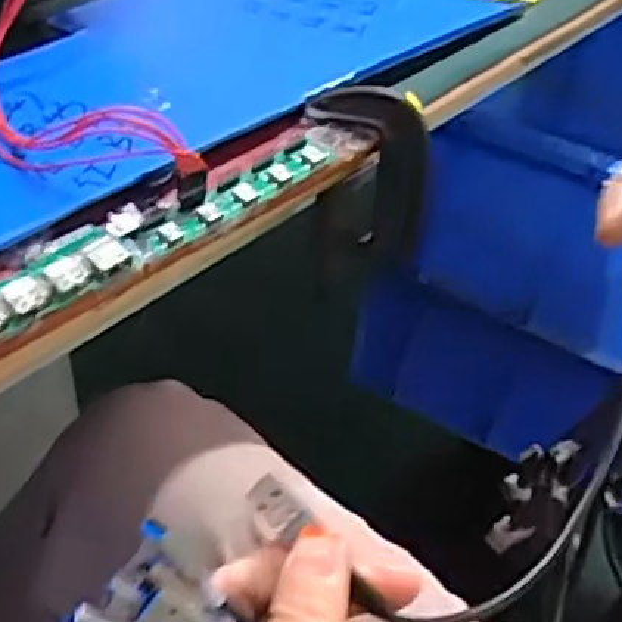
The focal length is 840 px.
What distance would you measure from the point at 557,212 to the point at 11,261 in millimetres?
461

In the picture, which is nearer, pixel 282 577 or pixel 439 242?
pixel 282 577

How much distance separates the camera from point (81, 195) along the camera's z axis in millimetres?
332

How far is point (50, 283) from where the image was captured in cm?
29.8

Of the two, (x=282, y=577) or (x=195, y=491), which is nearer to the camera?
(x=282, y=577)

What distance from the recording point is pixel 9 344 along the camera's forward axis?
0.293m

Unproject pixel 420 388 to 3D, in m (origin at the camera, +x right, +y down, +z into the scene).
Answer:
(0.099, 0.073, 0.813)

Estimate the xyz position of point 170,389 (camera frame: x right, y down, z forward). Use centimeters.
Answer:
(-7.0, 4.0, 41.3)

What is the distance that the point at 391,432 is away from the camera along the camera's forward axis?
0.837 metres

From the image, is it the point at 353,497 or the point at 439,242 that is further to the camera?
the point at 353,497

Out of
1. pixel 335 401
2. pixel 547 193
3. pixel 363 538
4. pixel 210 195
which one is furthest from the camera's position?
pixel 335 401

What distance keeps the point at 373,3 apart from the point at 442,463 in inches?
19.35

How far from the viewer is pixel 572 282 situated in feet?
2.307

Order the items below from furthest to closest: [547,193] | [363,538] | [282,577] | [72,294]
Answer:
[547,193] → [363,538] → [72,294] → [282,577]

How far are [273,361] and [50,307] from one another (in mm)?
500

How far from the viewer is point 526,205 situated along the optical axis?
2.173ft

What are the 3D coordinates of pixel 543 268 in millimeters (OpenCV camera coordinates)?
(178, -32, 701)

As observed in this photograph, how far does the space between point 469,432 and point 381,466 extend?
9.0 cm

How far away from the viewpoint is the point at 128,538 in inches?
15.42

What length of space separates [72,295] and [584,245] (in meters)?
0.476

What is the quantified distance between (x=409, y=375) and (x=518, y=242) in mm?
175

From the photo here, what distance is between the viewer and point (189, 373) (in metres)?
0.795

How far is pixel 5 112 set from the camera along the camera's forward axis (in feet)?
1.228
